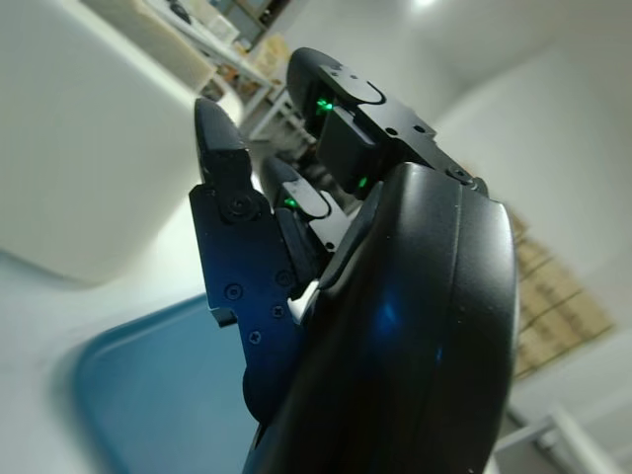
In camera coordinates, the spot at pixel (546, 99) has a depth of two hundred ninety-nine centimetres.
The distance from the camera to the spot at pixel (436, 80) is four hundred thirteen centimetres.
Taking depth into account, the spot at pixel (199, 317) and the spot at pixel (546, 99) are four hundred centimetres apart.
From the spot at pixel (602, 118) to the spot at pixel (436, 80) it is one hundred ninety-seven centimetres.
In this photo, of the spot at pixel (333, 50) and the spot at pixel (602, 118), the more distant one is the spot at pixel (333, 50).
